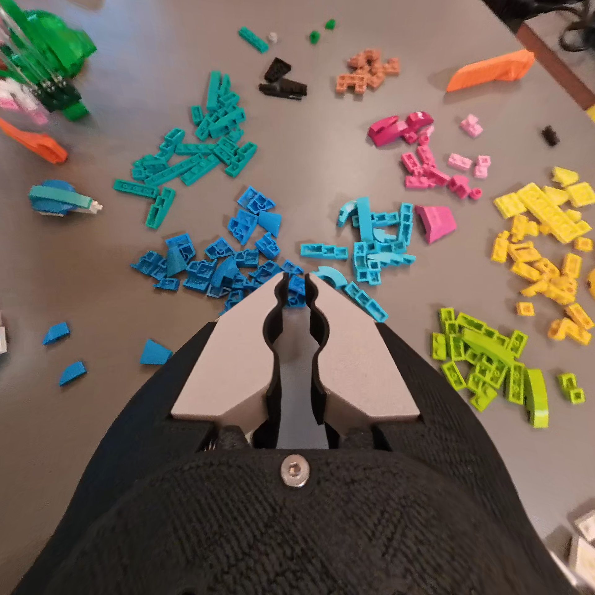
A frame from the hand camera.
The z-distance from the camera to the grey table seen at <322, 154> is 198 mm.
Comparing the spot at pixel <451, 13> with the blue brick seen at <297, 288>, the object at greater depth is the spot at pixel <451, 13>.
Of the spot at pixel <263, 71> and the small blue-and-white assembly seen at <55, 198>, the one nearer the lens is the small blue-and-white assembly seen at <55, 198>.
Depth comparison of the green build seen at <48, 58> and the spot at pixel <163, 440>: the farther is the green build seen at <48, 58>.
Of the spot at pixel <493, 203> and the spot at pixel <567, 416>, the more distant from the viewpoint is the spot at pixel <493, 203>.
